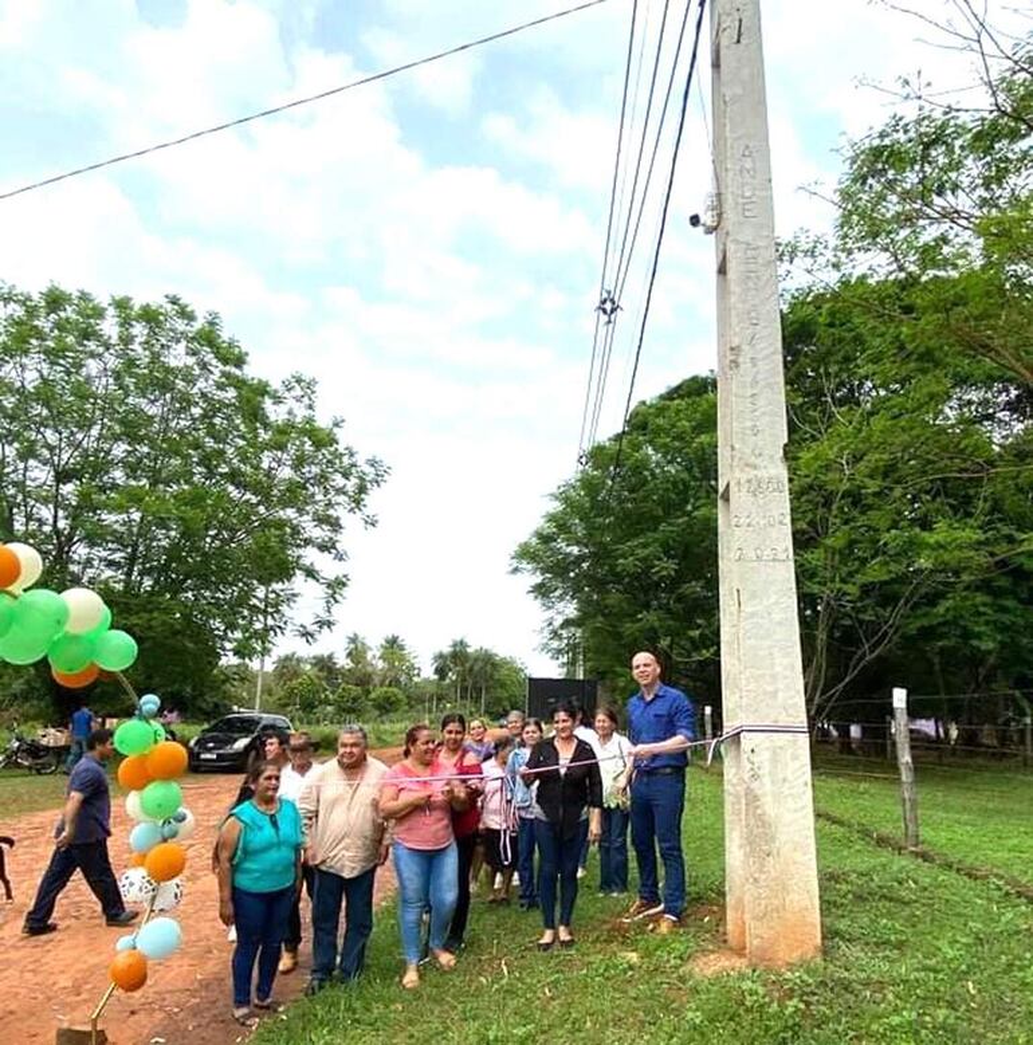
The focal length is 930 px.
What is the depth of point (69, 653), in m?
4.863
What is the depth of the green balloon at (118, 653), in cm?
497.3
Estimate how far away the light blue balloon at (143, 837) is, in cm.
515.6
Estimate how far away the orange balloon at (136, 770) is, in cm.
499.2
